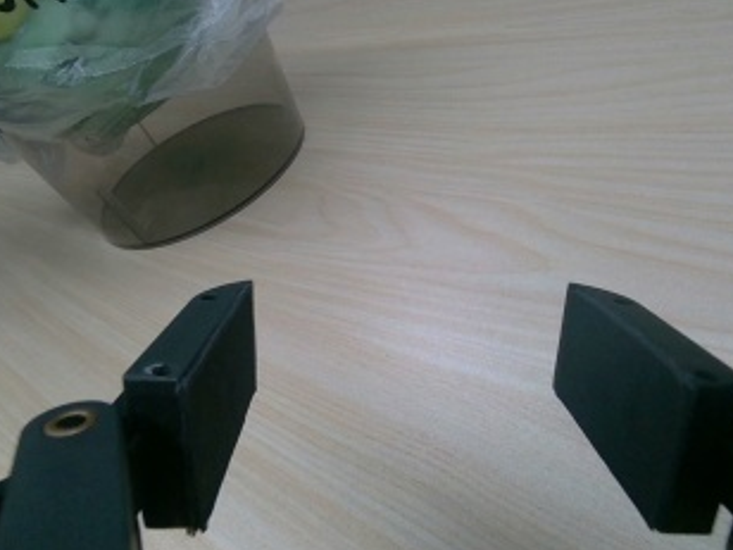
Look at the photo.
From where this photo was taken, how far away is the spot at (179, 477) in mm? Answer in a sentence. It's roughly 68 mm from the lens.
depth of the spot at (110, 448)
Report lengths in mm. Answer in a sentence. Its depth is about 58 mm.
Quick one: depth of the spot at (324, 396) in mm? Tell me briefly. Around 175 mm.
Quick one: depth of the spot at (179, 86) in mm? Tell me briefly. 228 mm.
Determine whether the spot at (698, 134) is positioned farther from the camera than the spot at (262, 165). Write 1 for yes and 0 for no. 0
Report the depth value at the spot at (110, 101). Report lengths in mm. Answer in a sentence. It's about 223 mm away.
